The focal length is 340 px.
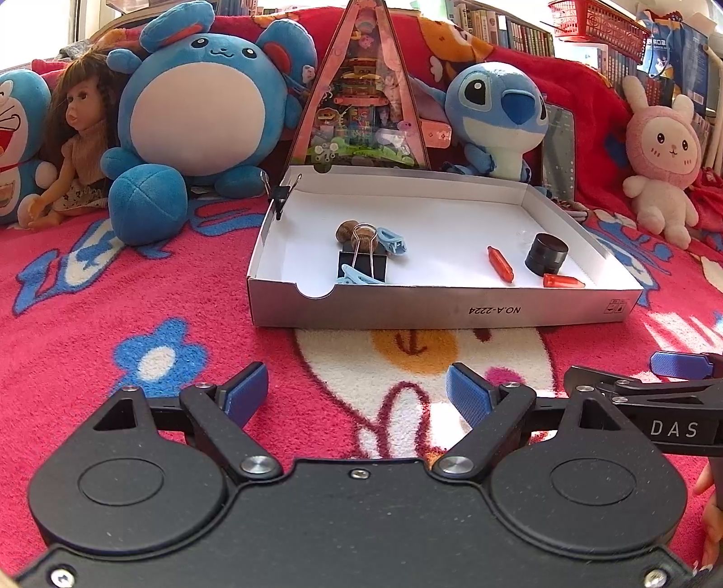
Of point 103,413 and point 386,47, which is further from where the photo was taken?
point 386,47

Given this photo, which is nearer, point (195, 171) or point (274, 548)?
point (274, 548)

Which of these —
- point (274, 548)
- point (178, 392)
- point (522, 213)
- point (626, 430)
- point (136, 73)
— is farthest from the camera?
point (522, 213)

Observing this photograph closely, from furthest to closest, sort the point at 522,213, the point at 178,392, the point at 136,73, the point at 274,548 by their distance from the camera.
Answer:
the point at 522,213 > the point at 136,73 > the point at 178,392 > the point at 274,548

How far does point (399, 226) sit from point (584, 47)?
553 millimetres

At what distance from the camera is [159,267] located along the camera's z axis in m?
0.234

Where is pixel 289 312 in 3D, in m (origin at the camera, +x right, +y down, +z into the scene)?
(-0.040, 0.016, 0.189)

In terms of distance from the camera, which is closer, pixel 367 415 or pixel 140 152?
pixel 367 415

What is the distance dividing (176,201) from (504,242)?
1.024 ft

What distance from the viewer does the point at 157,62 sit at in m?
0.253

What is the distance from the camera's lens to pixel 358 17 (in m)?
0.278

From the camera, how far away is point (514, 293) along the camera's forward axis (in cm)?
19.2

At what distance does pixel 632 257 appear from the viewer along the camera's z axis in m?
0.324

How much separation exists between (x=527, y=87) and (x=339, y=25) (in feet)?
0.763

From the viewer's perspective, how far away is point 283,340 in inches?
7.53

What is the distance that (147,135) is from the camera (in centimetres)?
27.4

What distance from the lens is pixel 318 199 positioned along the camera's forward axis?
357mm

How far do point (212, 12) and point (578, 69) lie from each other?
55.2 cm

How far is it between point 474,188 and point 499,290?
0.236 meters

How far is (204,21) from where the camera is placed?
26.5cm

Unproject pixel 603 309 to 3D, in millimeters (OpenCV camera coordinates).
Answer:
(189, 19, 212)

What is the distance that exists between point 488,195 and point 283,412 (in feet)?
1.164

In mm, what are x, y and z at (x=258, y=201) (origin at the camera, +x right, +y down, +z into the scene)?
(-109, -90, 349)
